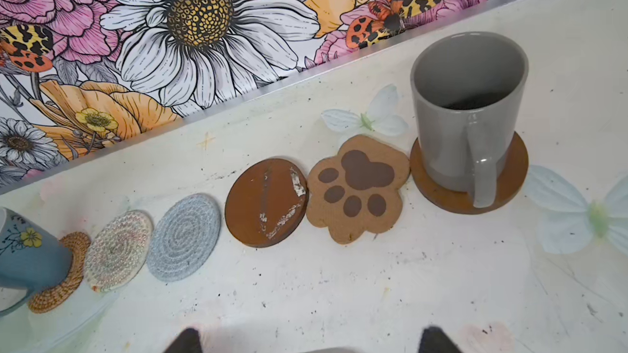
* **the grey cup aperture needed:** 7.7 cm.
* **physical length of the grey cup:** 13.4 cm.
